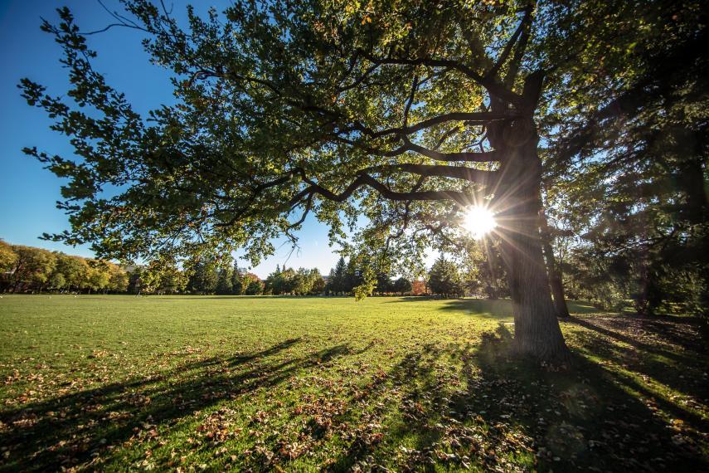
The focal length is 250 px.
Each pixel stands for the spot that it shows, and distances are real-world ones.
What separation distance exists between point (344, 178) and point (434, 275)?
6358 cm

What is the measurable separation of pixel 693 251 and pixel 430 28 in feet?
40.9

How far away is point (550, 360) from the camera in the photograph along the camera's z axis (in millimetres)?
8617

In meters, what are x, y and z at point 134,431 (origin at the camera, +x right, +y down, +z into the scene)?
(-4.62, 4.09, 5.35)

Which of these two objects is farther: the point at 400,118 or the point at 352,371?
the point at 400,118

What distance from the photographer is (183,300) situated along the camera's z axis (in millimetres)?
48469

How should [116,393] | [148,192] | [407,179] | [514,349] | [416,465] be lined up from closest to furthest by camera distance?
[416,465], [148,192], [116,393], [514,349], [407,179]

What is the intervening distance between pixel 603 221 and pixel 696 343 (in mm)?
6418

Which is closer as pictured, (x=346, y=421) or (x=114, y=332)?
(x=346, y=421)

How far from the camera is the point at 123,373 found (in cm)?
880

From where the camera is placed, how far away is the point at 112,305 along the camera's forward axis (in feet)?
111

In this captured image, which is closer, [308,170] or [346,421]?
[346,421]

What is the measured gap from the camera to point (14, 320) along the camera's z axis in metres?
18.8

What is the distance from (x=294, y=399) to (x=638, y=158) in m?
14.7

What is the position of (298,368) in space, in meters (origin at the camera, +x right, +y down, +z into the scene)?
(-2.08, 4.84, 9.37)

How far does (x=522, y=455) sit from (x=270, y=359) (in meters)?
8.81

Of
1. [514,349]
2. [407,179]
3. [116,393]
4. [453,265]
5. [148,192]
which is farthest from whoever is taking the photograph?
[453,265]

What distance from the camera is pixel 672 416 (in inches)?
219

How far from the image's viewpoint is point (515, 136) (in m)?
9.37

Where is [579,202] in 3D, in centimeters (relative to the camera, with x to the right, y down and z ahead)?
(1121, -168, 1269)

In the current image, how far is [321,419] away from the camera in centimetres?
577

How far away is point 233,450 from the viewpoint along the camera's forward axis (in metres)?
4.76

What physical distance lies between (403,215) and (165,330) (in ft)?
55.9
